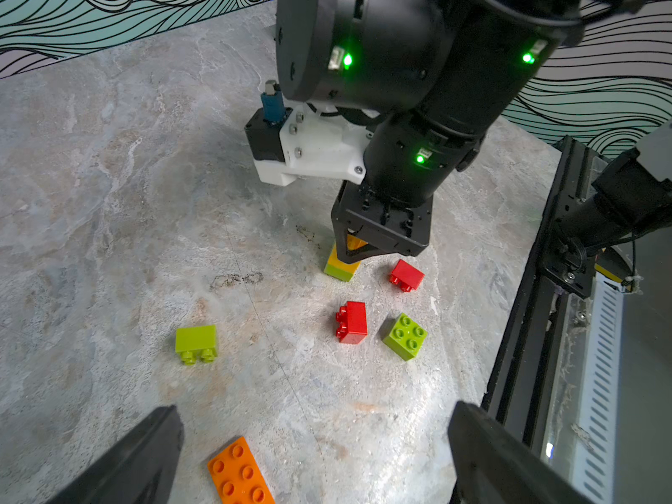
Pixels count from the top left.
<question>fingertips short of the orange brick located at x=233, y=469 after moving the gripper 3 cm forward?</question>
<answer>Yes.</answer>
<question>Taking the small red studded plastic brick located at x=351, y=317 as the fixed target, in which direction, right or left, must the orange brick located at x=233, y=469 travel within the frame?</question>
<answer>Right.</answer>
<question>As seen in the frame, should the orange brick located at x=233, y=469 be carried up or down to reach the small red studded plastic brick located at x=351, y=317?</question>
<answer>Up.</answer>
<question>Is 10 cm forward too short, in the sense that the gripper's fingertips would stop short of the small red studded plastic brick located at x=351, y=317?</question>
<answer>Yes.</answer>
